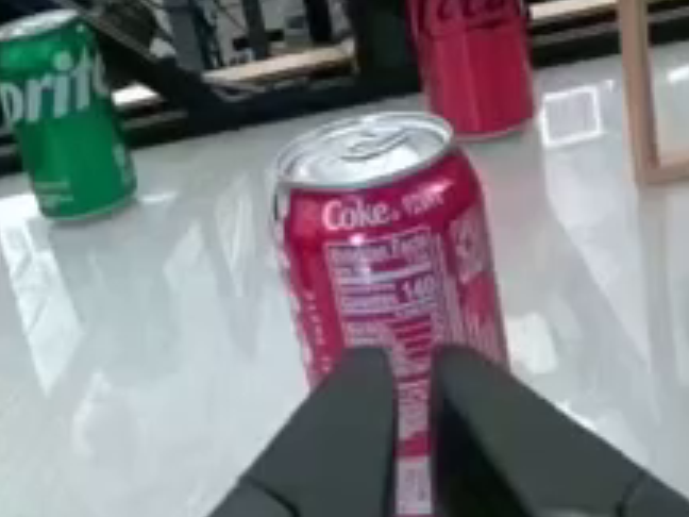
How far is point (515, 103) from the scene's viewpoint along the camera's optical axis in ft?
2.056

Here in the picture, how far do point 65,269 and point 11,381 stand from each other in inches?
4.65

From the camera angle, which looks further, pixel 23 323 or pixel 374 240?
pixel 23 323

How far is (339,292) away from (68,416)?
0.191 metres

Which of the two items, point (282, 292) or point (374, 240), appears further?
point (282, 292)

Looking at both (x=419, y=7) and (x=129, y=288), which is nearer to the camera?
(x=129, y=288)

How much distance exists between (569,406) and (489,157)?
0.257m

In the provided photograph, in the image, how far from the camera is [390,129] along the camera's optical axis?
0.311 m

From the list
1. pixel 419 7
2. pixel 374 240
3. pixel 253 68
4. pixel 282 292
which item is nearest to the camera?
pixel 374 240

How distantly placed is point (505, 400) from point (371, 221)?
0.202 m

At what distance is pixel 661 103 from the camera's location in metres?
0.633

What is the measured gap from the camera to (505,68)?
61.7cm

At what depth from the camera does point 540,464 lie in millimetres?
79

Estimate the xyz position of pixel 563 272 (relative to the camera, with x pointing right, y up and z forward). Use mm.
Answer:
(97, -6, 465)

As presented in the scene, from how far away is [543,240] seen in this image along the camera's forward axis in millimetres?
497

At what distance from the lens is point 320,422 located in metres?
0.086

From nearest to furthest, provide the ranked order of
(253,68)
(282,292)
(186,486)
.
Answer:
(186,486) → (282,292) → (253,68)

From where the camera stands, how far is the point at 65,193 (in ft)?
2.126

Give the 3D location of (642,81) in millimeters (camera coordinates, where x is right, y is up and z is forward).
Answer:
(146, 87, 513)

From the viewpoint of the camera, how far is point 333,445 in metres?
0.081

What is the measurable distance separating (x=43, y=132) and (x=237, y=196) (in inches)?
4.96

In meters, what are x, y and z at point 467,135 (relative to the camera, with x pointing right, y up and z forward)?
(0.075, 0.076, 0.640)

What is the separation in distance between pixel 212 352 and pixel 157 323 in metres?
0.050
